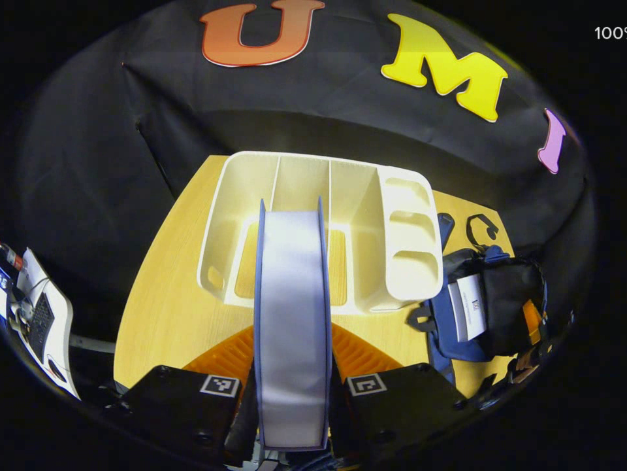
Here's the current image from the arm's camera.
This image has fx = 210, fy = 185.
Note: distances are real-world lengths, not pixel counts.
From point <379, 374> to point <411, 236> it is 26 centimetres.
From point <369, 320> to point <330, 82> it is 56 centimetres.
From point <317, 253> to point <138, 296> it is 40 centimetres.
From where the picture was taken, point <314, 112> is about 41 centimetres away.
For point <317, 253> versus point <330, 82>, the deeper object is point <330, 82>.
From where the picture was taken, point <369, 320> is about 34 centimetres away.
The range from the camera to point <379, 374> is 7 centimetres.
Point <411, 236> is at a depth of 28 centimetres.
